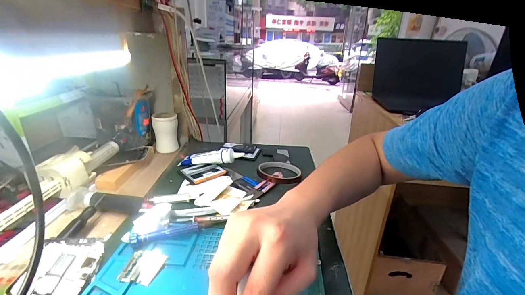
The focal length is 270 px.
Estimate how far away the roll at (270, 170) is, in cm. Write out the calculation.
Edge pixels: (257, 169), (301, 175)
True span ≈ 8.8 cm
Span in the image = √((301 − 257)² + (175 − 169)²) = 44 px
Distance = focal length × true span / span in the image = 270 × 8.8 / 44 = 54.0 cm
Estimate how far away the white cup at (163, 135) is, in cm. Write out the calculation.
Edge pixels: (164, 112), (166, 153)
True span ≈ 9.4 cm
Span in the image = √((166 − 164)² + (153 − 112)²) = 41 px
Distance = focal length × true span / span in the image = 270 × 9.4 / 41 = 61.9 cm
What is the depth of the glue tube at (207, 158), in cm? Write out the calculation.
Edge pixels: (184, 158), (244, 154)
True span ≈ 12.2 cm
Span in the image = √((244 − 184)² + (158 − 154)²) = 60 px
Distance = focal length × true span / span in the image = 270 × 12.2 / 60 = 54.9 cm
